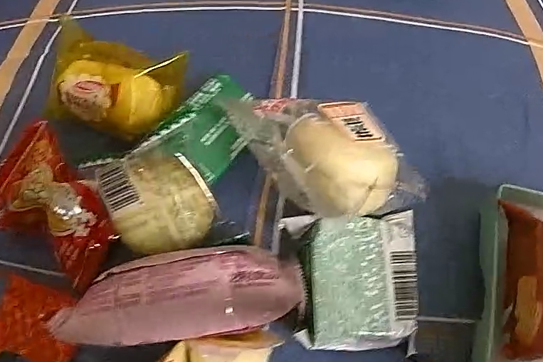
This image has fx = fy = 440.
Query: Hey, how wide's the pink-purple packet seen at [234, 288]? (in centimetres) Format: JSON
Result: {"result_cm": 3.7}
Query: What's the z-distance of the pink-purple packet seen at [234, 288] from the camera? (in centimetres) Format: JSON
Result: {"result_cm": 17.2}
Query: how long the pink-purple packet seen at [234, 288] is? (in centimetres) Format: JSON
Result: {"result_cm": 10.1}
Query: I'd like to know the distance between the dark red snack packet seen at [33, 191] and the red patterned packet seen at [17, 329]. (in centimetres) Format: JSON
Result: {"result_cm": 7.6}
